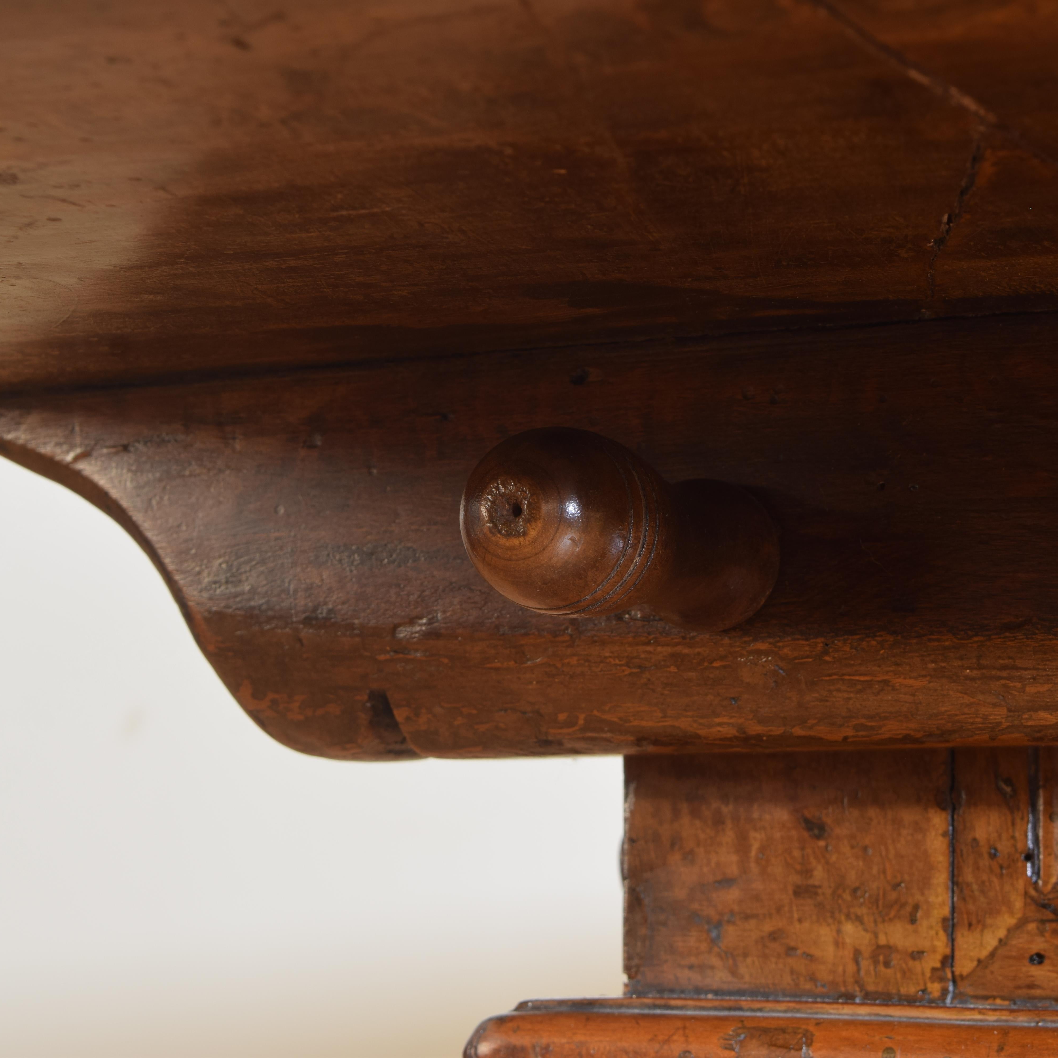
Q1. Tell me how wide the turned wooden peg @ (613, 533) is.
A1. The physical width of the turned wooden peg @ (613, 533) comes out to 3.1 cm.

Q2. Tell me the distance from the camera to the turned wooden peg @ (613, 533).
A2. Relative to the camera, the turned wooden peg @ (613, 533) sits at a depth of 38.7 cm.

